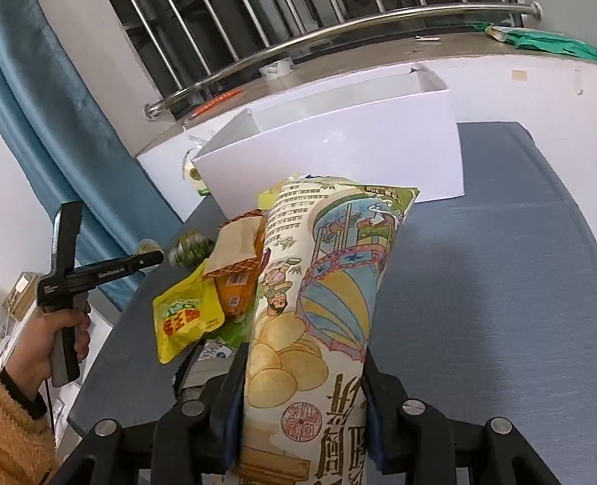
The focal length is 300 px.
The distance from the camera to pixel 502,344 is 16.2 centimeters.
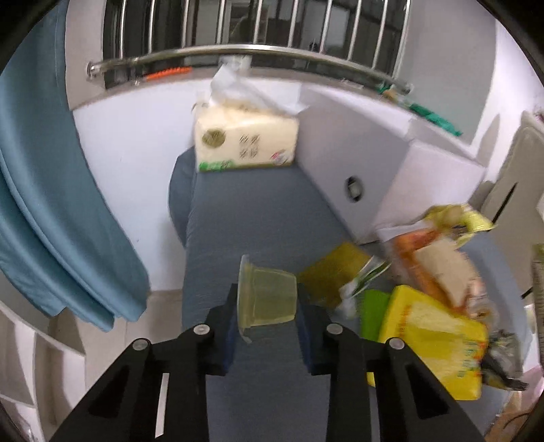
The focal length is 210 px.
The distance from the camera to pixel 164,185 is 39.8 centimeters.
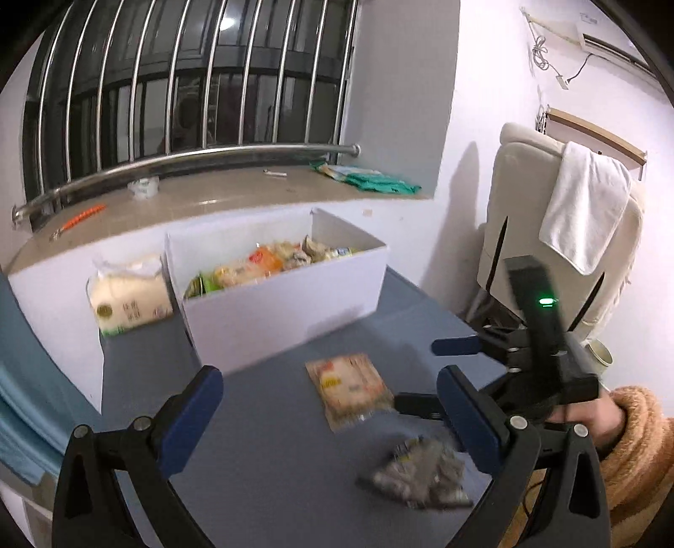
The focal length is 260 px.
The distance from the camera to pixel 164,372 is 27.3 centimeters.
